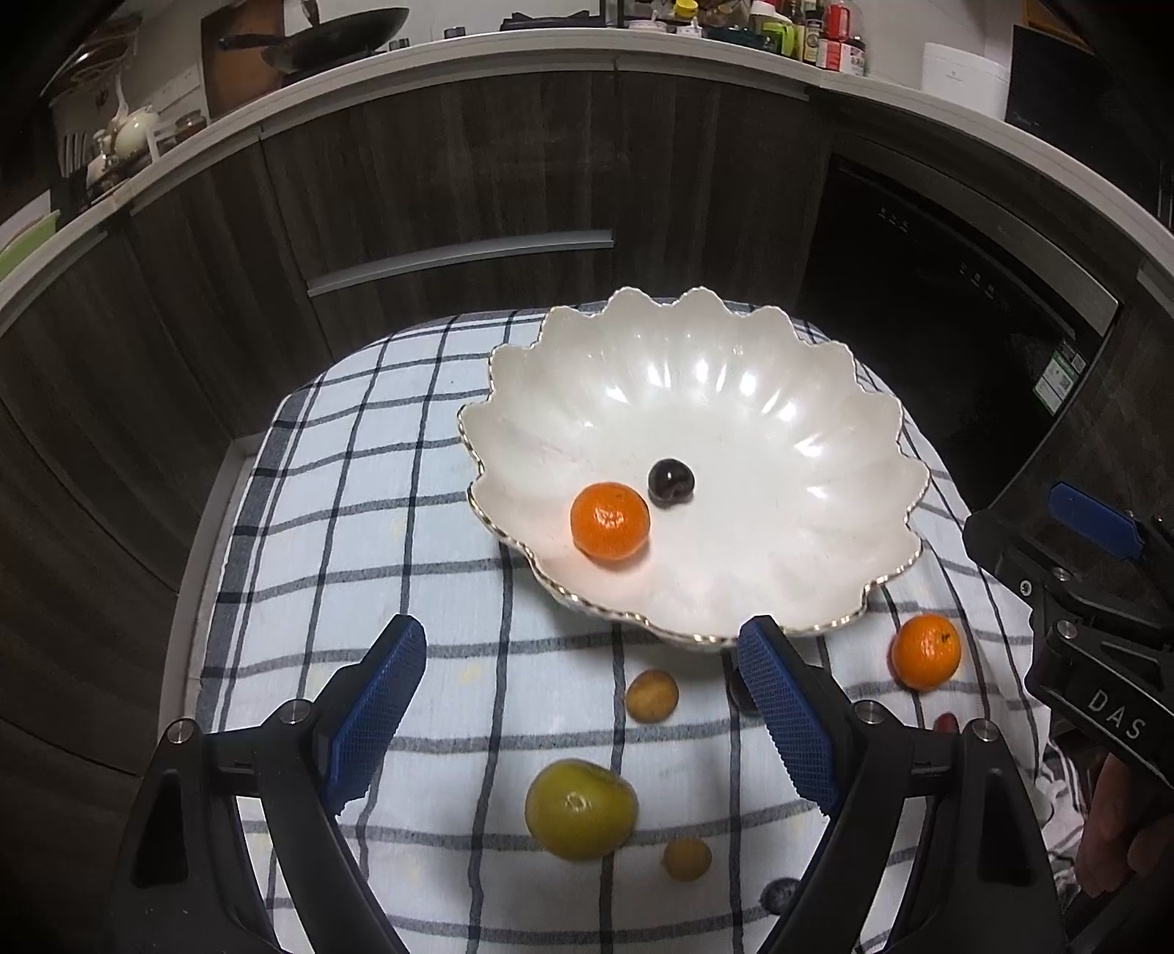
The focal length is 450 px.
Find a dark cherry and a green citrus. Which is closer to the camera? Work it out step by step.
Dark cherry: pixel (670, 481), depth ≈ 26.6 cm
Green citrus: pixel (579, 809), depth ≈ 14.6 cm
Compare the depths: 14.6 < 26.6
Answer: green citrus
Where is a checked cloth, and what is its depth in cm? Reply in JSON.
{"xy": [352, 478], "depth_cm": 30.1}
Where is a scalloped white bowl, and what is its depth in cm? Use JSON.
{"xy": [771, 410], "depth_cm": 31.9}
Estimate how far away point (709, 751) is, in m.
0.195
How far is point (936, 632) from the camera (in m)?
0.186
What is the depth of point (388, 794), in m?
0.178
